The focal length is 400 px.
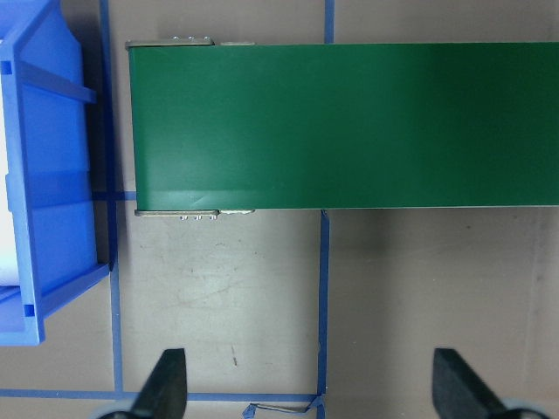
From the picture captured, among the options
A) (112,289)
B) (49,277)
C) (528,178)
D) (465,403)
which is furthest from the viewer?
(112,289)

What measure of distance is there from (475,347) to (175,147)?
15.89 inches

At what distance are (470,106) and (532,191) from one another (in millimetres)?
101

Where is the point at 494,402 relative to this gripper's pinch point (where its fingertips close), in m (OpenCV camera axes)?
(0.046, -0.005, -0.049)

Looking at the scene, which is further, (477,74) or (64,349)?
(64,349)

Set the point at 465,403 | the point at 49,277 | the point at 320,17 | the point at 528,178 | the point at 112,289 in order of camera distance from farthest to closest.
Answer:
the point at 112,289 → the point at 320,17 → the point at 528,178 → the point at 49,277 → the point at 465,403

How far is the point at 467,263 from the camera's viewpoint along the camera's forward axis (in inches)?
18.12

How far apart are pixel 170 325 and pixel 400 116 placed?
339mm

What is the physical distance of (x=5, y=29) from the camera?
39.9 cm

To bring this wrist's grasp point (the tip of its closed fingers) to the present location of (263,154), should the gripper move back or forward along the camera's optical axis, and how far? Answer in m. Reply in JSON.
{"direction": "forward", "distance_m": 0.219}

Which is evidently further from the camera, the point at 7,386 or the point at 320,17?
the point at 7,386

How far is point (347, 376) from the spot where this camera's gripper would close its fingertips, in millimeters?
351

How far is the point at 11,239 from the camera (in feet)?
1.427

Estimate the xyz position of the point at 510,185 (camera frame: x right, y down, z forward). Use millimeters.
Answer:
(216, -24, 383)

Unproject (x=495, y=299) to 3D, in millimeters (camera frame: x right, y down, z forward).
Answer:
(246, 102, 465)

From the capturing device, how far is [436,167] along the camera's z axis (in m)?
0.381

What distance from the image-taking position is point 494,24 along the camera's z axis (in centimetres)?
43.1

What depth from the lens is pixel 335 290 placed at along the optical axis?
1.524 ft

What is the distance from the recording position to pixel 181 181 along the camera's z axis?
15.07 inches

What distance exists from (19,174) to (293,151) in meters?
0.226

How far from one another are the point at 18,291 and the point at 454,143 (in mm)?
466

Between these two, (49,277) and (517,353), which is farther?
(517,353)

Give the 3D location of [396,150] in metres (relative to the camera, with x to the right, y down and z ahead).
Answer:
(0.108, -0.057, 0.379)

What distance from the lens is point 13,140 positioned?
12.27 inches

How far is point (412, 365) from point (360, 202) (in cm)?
22.4

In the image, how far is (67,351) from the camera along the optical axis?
475mm

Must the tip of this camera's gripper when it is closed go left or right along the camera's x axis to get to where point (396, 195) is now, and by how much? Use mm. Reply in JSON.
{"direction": "right", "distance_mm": 96}
